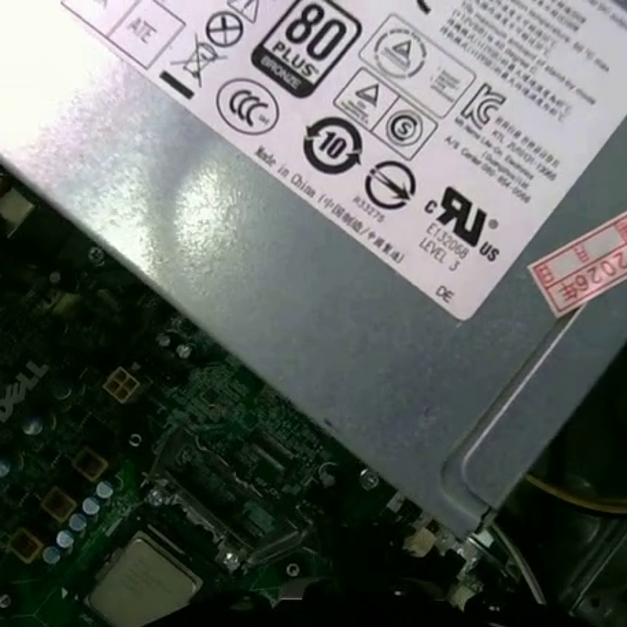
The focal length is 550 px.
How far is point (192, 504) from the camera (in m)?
0.20
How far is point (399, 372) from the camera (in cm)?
6.2
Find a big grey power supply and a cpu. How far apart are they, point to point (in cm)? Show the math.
Big grey power supply: pixel (338, 247), depth ≈ 6.3 cm
Cpu: pixel (144, 583), depth ≈ 19.2 cm
Difference in the image plane ≈ 11.8 cm
Depth difference = 19.2 - 6.3 = 12.9 cm
Distance = √(difference in the image plane² + depth difference²) = √(11.8² + 12.9²) = 17.5 cm
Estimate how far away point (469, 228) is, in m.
0.06
